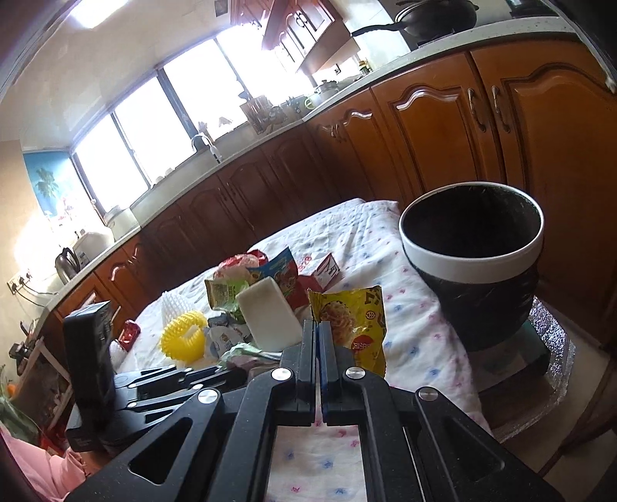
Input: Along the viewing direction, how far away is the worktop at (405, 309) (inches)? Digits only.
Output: 8.6
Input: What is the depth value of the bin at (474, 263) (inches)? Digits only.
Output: 7.2
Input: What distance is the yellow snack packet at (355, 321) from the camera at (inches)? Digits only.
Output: 5.7
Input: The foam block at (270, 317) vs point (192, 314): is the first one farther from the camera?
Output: Nope.
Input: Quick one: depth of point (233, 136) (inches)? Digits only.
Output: 69.0
